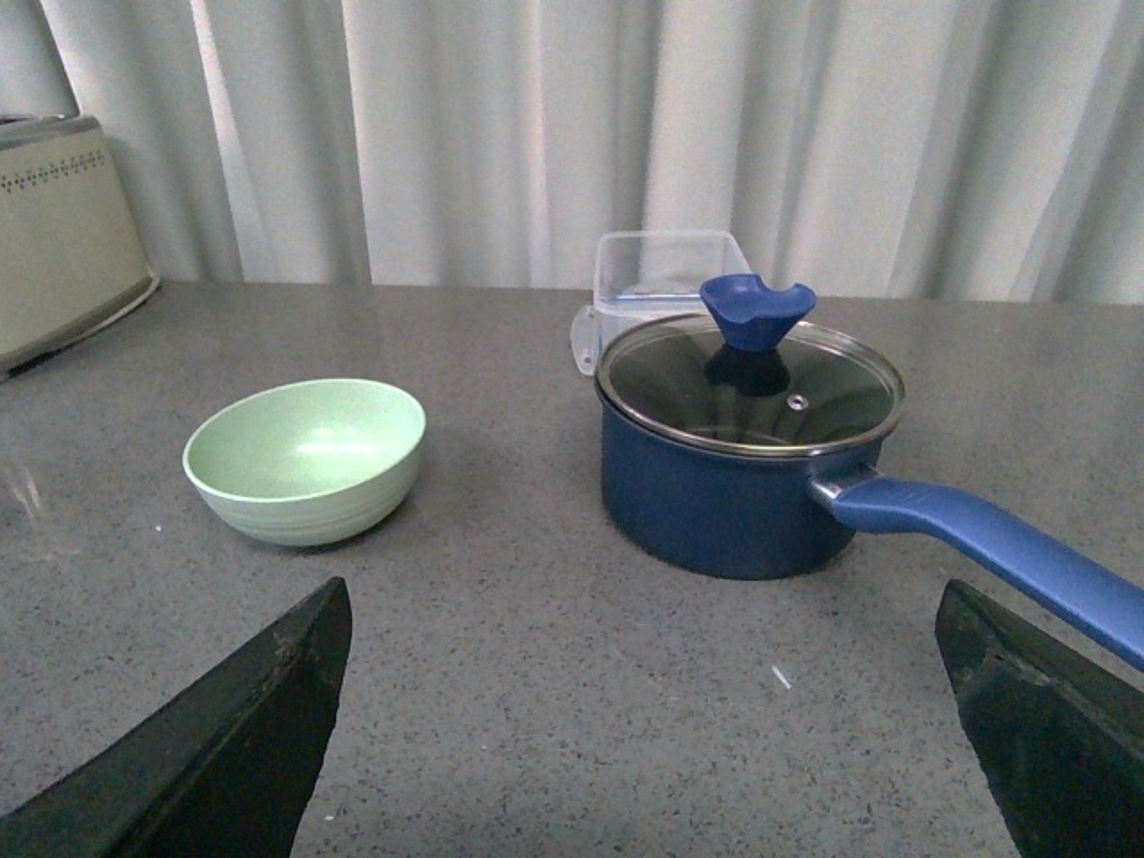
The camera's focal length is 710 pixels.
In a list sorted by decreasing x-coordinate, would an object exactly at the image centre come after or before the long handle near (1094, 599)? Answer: After
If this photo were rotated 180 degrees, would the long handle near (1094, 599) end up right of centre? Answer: No
